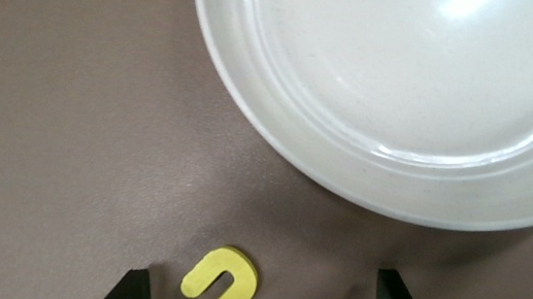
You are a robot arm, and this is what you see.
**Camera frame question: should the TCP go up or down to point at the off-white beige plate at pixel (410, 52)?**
Up.

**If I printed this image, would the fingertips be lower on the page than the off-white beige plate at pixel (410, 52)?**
Yes.

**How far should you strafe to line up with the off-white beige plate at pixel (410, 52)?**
Right by 6.2 centimetres.

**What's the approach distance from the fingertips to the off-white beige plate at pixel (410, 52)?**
~1.3 centimetres.

